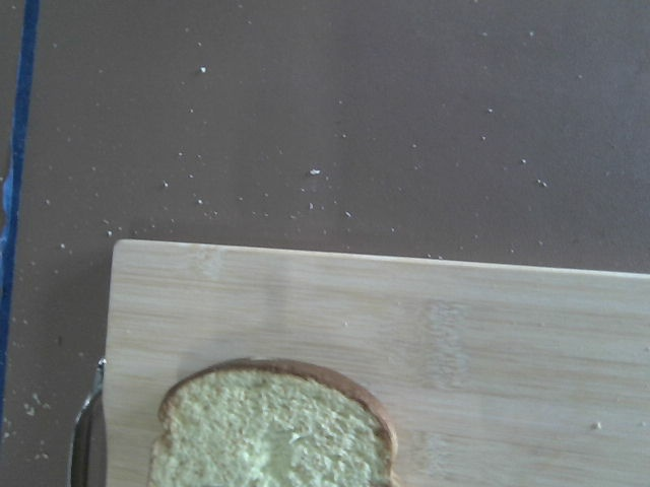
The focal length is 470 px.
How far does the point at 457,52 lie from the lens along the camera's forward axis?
22.0cm

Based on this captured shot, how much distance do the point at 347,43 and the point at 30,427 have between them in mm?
269

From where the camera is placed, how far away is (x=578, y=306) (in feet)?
0.636

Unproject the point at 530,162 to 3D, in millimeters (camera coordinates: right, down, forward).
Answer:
(93, -36, 212)

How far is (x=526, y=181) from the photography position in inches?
8.37

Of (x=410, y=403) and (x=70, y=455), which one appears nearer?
(x=410, y=403)

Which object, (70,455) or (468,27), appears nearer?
(468,27)

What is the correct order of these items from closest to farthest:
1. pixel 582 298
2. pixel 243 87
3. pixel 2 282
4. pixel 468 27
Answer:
pixel 582 298 → pixel 468 27 → pixel 243 87 → pixel 2 282

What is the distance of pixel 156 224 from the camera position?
0.817 feet

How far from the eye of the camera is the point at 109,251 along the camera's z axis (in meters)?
0.254

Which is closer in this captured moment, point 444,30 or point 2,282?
point 444,30

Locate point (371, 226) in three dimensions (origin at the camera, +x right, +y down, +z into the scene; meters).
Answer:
(0.022, -0.007, 0.226)

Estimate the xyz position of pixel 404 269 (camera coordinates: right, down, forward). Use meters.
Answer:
(0.035, 0.012, 0.208)

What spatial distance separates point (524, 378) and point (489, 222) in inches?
2.74

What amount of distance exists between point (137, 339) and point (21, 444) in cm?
10.7

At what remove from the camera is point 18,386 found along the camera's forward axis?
0.866 feet

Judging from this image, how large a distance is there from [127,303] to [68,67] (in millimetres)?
140

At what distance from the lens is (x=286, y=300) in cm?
21.8

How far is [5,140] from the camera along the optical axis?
270 mm

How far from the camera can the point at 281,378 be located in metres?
0.199

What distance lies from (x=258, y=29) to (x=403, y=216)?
121mm

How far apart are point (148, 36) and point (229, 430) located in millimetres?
206

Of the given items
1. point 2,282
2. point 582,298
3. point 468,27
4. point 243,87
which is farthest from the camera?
point 2,282
